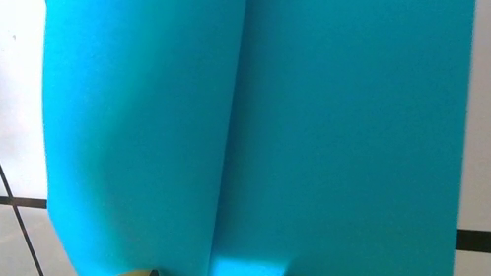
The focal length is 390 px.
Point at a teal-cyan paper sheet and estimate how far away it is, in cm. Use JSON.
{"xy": [342, 19], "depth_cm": 5.9}
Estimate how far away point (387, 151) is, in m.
0.063
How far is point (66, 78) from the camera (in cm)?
7.5
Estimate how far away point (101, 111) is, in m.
0.076
